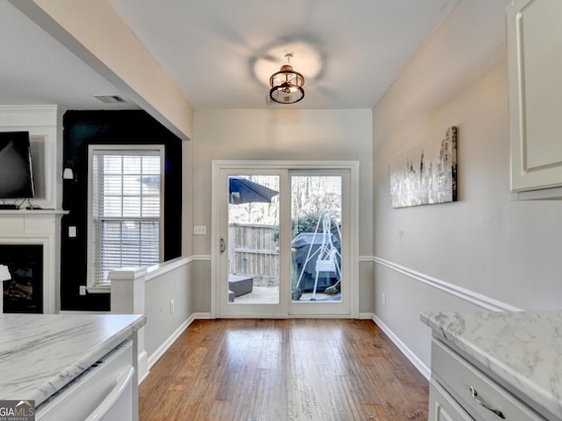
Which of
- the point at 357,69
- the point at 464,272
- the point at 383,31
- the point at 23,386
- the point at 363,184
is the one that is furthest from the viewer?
the point at 363,184

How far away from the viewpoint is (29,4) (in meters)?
1.30

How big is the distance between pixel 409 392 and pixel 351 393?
0.42m

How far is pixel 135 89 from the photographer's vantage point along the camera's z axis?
224cm

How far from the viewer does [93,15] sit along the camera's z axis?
1725 millimetres

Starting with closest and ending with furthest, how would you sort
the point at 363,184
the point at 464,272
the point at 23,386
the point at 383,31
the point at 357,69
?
the point at 23,386 → the point at 464,272 → the point at 383,31 → the point at 357,69 → the point at 363,184

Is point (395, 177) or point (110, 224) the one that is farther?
point (110, 224)

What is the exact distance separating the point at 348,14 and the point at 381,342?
114 inches

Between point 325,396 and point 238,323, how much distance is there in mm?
1673

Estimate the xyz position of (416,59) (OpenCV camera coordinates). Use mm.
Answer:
(1150, -1282, 2489)

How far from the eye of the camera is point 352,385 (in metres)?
2.22

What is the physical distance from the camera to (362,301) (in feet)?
12.1

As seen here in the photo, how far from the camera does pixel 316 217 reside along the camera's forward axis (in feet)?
12.3

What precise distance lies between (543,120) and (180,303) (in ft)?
11.0

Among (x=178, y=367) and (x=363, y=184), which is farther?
(x=363, y=184)

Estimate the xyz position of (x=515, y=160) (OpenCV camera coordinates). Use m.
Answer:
(0.84, -0.18, 1.04)

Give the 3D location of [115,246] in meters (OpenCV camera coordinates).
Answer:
(-2.07, 0.45, 3.76)

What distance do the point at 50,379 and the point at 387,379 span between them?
7.55 ft

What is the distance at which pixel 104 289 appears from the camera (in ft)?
12.0

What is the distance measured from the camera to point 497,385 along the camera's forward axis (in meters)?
0.78

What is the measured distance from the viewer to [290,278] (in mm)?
3724

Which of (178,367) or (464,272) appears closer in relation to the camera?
(464,272)

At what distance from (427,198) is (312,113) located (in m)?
2.00
